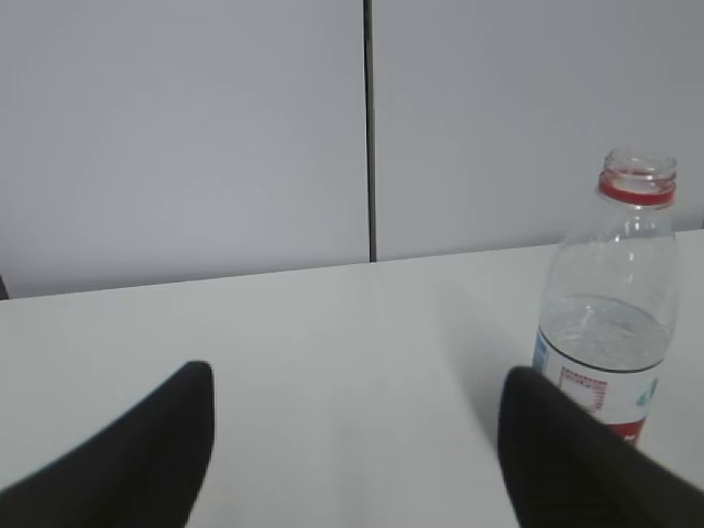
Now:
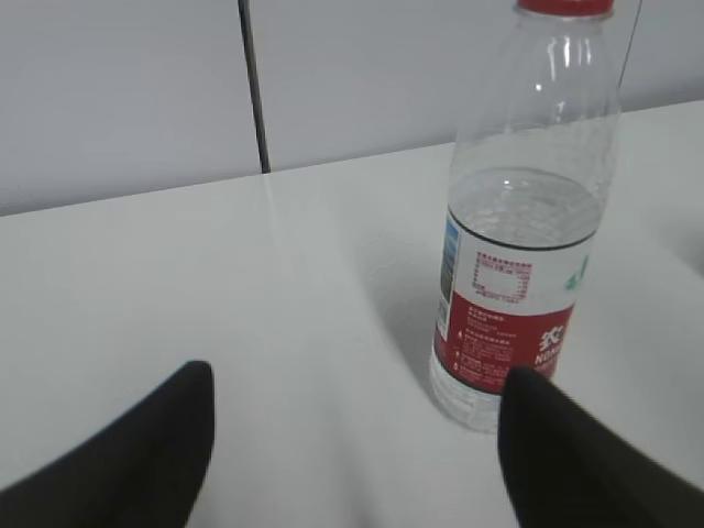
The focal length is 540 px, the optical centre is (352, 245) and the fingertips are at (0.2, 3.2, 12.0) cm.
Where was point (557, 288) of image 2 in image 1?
[629, 403]
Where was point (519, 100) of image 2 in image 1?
[601, 250]
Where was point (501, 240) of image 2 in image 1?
[581, 360]
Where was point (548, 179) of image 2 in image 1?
[623, 310]
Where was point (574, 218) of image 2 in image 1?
[644, 348]
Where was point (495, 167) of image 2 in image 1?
[580, 294]
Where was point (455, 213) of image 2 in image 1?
[544, 331]
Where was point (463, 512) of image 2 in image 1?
out of view
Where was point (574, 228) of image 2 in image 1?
[644, 356]
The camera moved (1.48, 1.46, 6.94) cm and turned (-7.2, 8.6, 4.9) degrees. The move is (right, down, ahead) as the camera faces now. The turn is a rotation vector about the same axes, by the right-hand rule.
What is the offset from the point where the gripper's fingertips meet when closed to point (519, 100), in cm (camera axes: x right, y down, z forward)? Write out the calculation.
Match in image 1: (601, 250)
Lens distortion: small
Corrected for the turn = (601, 250) rotated by (7.2, -8.6, -4.9) degrees = (507, 166)
Parallax in y = 166 - 100 = 66 px
Pixels from centre = 166 - 245 = -79 px
Depth = (focal length · move down - pixels from centre · move ahead) / parallax = (540 · 1.46 - (-79) · 6.94) / 66 = (788.4 - (-548.26)) / 66 = 1336.66 / 66 = 20.3 cm
Right of the camera = (x - centre x) · depth / focal length = (519 - 352) · 20.3 / 540 = 6.3 cm
Down from the camera = (y - centre y) · depth / focal length = (100 - 245) · 20.3 / 540 = -5.5 cm
Offset = (right, down, depth) - fingertips = (6.3, -5.5, 20.3) - (0.2, 3.2, 12.0) = (6.1, -8.7, 8.3) cm
Between the fingers? no
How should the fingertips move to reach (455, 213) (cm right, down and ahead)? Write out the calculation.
Match in image 1: (544, 331)
Lens distortion: small
Corrected for the turn = (544, 331) rotated by (7.2, -8.6, -4.9) degrees = (459, 248)
Parallax in y = 248 - 213 = 35 px
Pixels from centre = 248 - 245 = 3 px
Depth = (focal length · move down - pixels from centre · move ahead) / parallax = (540 · 1.46 - 3 · 6.94) / 35 = (788.4 - 20.82) / 35 = 767.58 / 35 = 21.9 cm
Right of the camera = (x - centre x) · depth / focal length = (455 - 352) · 21.9 / 540 = 4.2 cm
Down from the camera = (y - centre y) · depth / focal length = (213 - 245) · 21.9 / 540 = -1.3 cm
Offset = (right, down, depth) - fingertips = (4.2, -1.3, 21.9) - (0.2, 3.2, 12.0) = (4.0, -4.5, 9.9) cm
Between the fingers? no
